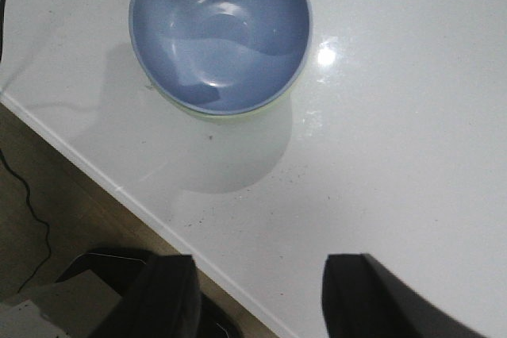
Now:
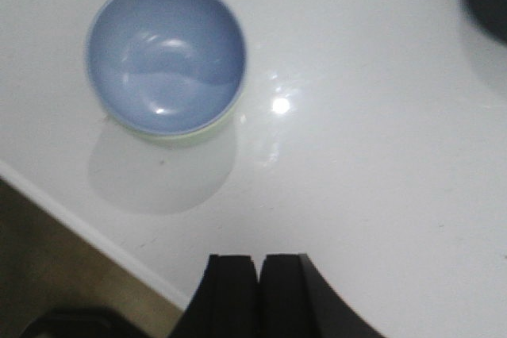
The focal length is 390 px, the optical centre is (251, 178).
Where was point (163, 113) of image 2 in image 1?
[213, 86]
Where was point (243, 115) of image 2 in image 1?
[300, 88]
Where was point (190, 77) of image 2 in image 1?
[244, 44]
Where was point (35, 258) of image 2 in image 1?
[79, 198]
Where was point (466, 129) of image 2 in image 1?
out of view
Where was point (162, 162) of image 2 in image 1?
[211, 138]
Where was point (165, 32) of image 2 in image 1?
out of view
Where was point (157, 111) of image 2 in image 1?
[206, 83]
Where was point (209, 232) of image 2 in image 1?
[258, 216]
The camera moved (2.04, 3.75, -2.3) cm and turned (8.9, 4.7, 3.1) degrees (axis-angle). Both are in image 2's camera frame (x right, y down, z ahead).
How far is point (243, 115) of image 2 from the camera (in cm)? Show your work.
In image 1: (300, 88)
Lens distortion: small
Without the rotation = (300, 88) rotated by (-8.9, -4.7, -3.1) degrees = (264, 149)
Shift in y = 149 - 115 = 34 px
Pixels from centre = 149 - 178 = -29 px
Depth = (focal length · move down - pixels from centre · move ahead) / shift = (390 · 3.75 - (-29) · (-2.3)) / 34 = (1462.5 - 66.7) / 34 = 1395.8 / 34 = 41.1 cm
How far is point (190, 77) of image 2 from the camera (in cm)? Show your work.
In image 1: (244, 44)
Lens distortion: small
Without the rotation = (244, 44) rotated by (-8.9, -4.7, -3.1) degrees = (207, 110)
Shift in y = 110 - 77 = 33 px
Pixels from centre = 110 - 178 = -68 px
Depth = (focal length · move down - pixels from centre · move ahead) / shift = (390 · 3.75 - (-68) · (-2.3)) / 33 = (1462.5 - 156.4) / 33 = 1306.1 / 33 = 39.6 cm
